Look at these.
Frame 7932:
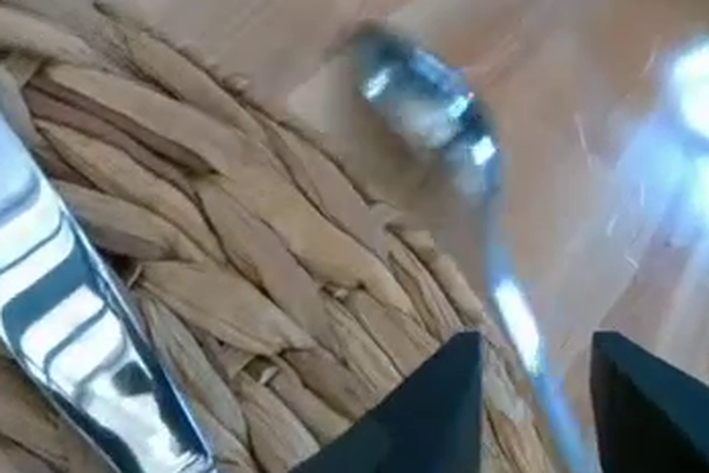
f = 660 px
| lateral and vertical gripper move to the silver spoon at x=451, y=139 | left by 0.5 inches / up by 0.7 inches |
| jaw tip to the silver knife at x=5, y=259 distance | 3.6 inches |
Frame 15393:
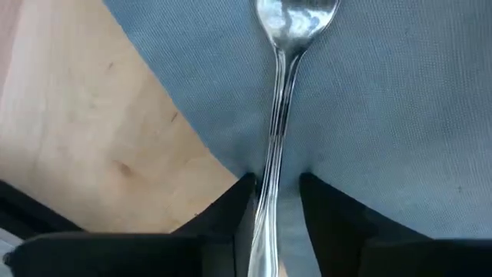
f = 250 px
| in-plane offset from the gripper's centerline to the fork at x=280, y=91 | right by 0.1 inches / up by 1.6 inches |
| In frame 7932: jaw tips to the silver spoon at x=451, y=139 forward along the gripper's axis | 3.6 inches |
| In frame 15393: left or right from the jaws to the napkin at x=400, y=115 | right |
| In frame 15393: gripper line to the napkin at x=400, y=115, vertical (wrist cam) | up by 1.3 inches |
